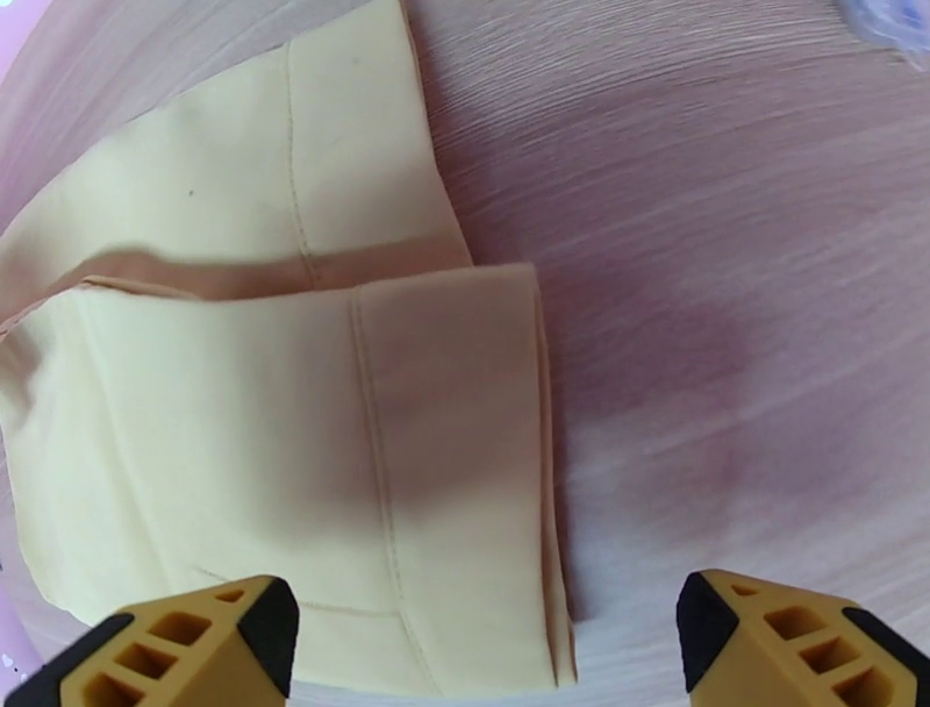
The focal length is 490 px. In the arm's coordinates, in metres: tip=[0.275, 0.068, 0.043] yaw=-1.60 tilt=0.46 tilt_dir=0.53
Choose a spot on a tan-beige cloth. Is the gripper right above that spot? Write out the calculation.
Tan-beige cloth: pixel (266, 369)
Going straight down, the gripper lands at: (519, 553)
Gap right in the picture ≈ -0.066 m
Gap up in the picture ≈ 0.046 m
Picture right, in the arm's axes = (cos(yaw), sin(yaw)) = (cos(-1.60), sin(-1.60)) = (-0.029, -1.000)
Picture up, in the arm's axes = (-sin(yaw), cos(yaw)) = (1.000, -0.029)
Move = gap right · picture right + gap up · picture up = -0.066 · (-0.029, -1.000) + 0.046 · (1.000, -0.029) = (0.048, 0.065) m
Goal = tip + move = (0.275, 0.068) + (0.048, 0.065) = (0.323, 0.133) m
Length of the move = √(0.048² + 0.065²) = 0.081 m
Lined up (within 0.02 m)? 0.081 ≥ 0.02, so no
